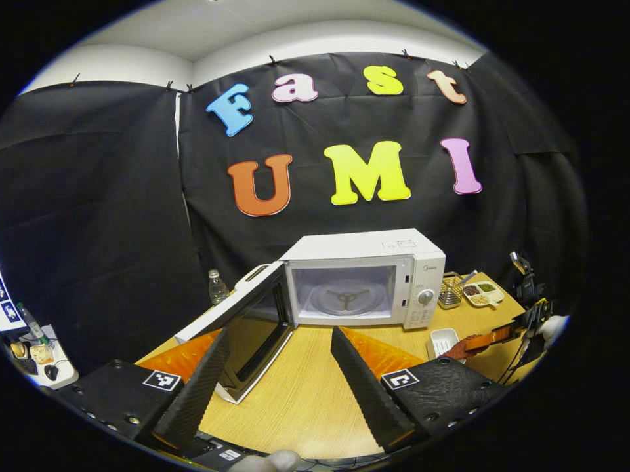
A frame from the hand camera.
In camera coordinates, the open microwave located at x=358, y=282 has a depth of 67.5 cm.
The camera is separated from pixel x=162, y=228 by 74.3 cm.
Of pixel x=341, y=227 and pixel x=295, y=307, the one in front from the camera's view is pixel x=295, y=307.
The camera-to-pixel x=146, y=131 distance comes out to 61.7 cm.
